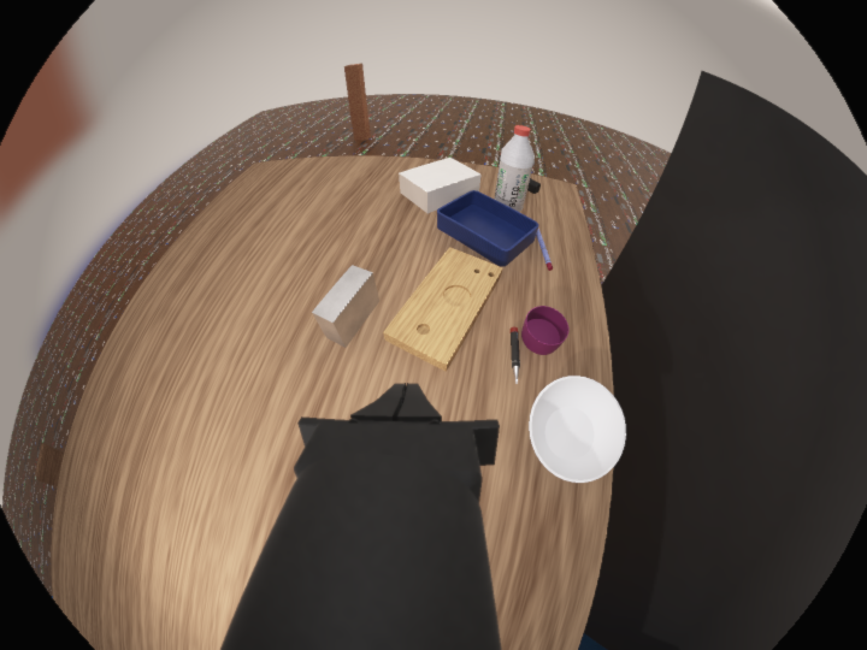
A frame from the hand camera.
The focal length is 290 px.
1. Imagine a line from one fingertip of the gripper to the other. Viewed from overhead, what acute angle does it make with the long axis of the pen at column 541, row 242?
Approx. 89 deg.
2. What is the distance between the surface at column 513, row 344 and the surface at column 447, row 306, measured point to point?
Approx. 109 mm.
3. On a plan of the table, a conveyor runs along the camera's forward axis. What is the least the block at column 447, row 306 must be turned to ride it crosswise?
Approx. 61 deg.
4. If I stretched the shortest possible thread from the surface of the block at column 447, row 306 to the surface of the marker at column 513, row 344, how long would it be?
Approx. 51 mm.
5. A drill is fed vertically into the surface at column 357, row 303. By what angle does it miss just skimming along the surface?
Approx. 1 deg.
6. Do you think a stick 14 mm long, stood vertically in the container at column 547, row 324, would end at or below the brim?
Yep.
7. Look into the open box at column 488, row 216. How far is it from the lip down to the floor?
Approx. 34 mm.
